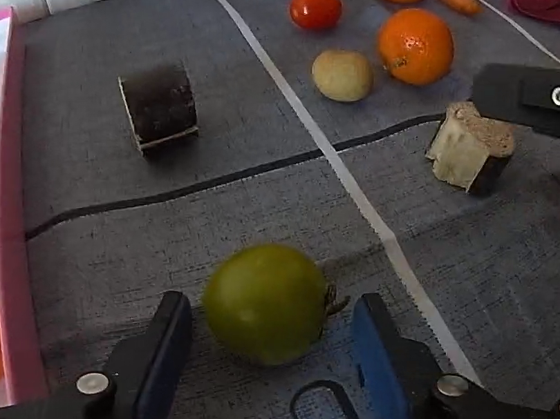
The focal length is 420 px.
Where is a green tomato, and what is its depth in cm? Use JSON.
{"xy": [264, 304], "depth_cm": 10.0}
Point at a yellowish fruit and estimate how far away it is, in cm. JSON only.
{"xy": [341, 76], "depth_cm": 18.3}
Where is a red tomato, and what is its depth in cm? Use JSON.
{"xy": [316, 9], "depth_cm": 22.8}
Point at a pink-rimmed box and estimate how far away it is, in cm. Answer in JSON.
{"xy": [10, 193], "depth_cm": 13.7}
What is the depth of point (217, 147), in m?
0.176
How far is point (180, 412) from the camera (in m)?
0.106
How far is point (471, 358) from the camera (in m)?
0.115
